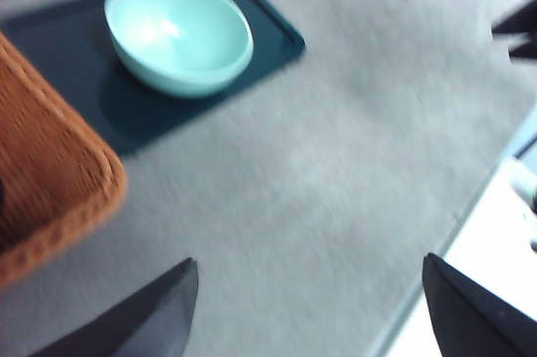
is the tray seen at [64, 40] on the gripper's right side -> nope
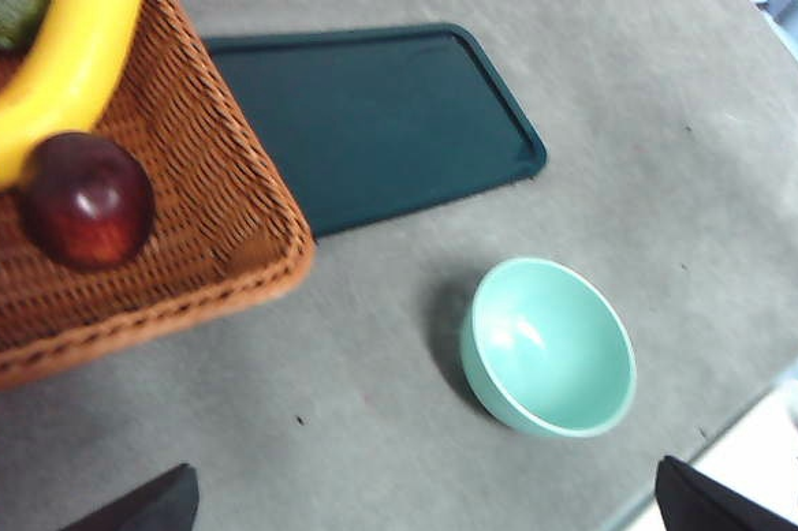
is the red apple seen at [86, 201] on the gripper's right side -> nope
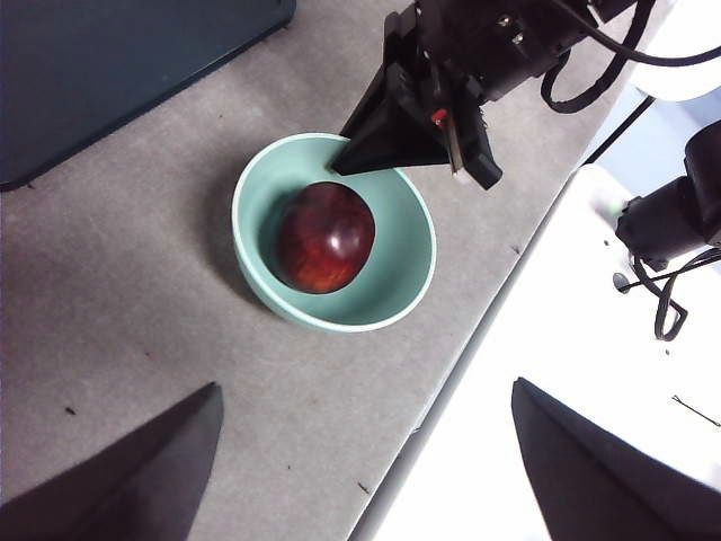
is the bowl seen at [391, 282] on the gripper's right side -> yep
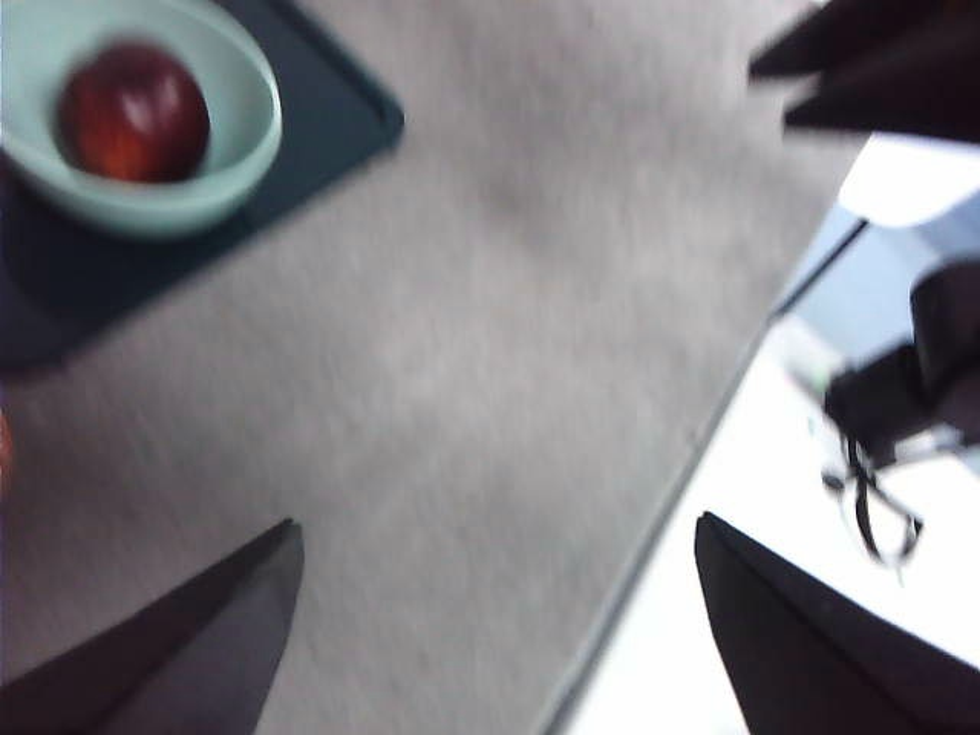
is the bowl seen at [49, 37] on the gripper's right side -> nope
